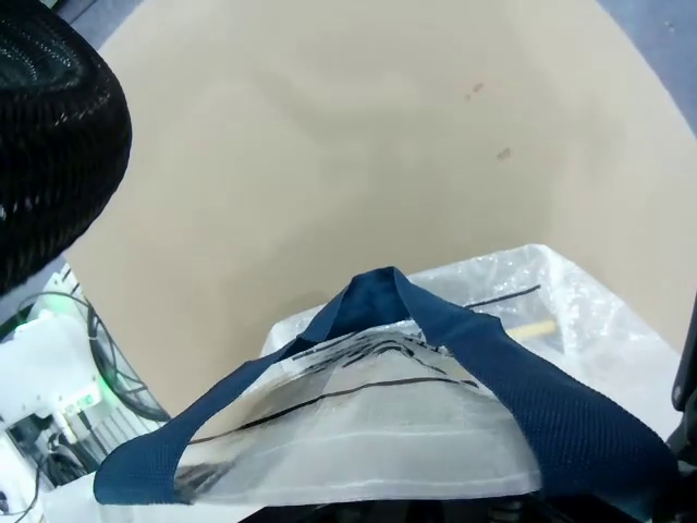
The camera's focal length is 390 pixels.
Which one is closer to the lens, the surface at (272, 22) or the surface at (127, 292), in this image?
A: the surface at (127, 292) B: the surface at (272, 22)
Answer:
B
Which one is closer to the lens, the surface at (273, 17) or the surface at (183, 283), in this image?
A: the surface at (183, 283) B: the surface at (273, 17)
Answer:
B
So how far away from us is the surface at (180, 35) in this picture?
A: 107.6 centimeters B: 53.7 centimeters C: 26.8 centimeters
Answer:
C
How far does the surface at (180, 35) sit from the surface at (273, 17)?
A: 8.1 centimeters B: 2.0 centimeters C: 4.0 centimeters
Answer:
A
